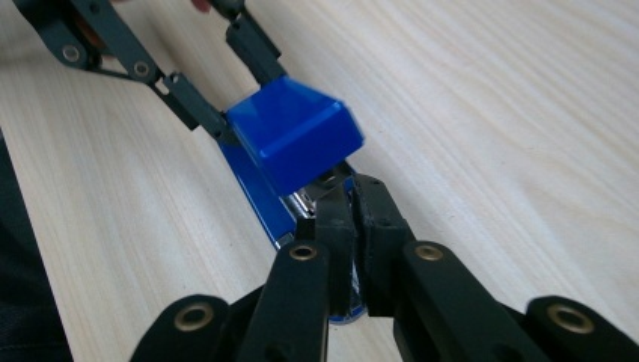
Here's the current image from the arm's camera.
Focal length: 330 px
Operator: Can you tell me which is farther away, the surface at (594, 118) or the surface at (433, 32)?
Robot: the surface at (433, 32)
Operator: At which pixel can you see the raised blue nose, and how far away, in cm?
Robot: (294, 131), 10.4 centimetres
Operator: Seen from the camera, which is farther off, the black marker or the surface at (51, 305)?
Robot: I don't see the black marker anywhere in the frame.
